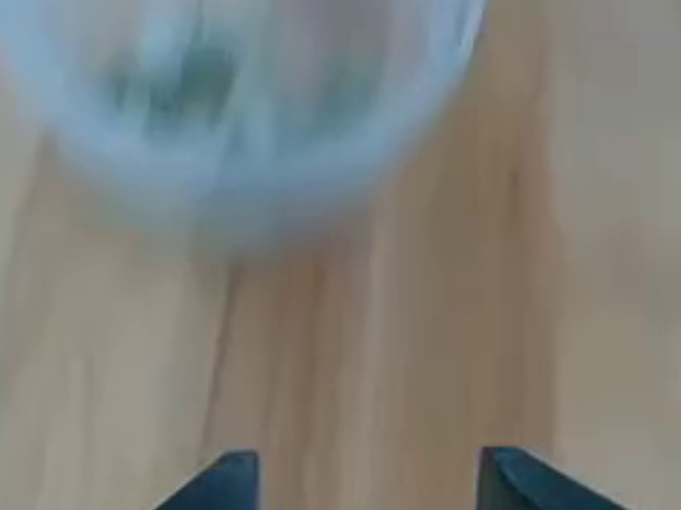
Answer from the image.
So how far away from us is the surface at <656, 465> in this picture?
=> 203 mm
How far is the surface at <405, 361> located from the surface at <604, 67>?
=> 114 mm
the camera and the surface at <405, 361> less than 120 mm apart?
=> no
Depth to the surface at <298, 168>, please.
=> 182 mm
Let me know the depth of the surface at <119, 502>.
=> 188 mm
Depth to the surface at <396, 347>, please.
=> 215 mm
